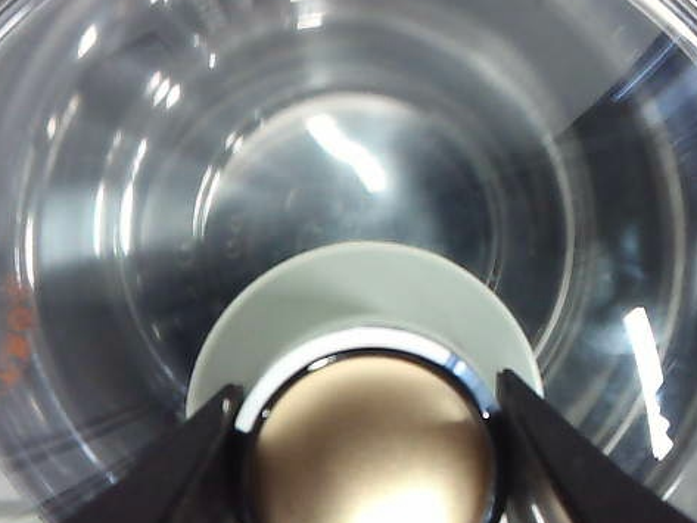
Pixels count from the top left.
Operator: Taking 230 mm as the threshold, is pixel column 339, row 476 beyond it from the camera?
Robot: Nope.
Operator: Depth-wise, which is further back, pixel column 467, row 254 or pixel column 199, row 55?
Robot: Pixel column 467, row 254.
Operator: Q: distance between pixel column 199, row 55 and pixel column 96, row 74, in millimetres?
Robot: Roughly 48 mm.
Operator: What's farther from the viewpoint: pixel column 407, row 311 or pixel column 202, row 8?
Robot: Pixel column 202, row 8.
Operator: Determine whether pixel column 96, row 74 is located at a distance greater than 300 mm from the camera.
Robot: Nope.
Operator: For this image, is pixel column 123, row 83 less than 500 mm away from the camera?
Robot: Yep.
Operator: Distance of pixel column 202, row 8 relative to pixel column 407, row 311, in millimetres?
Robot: Roughly 143 mm.
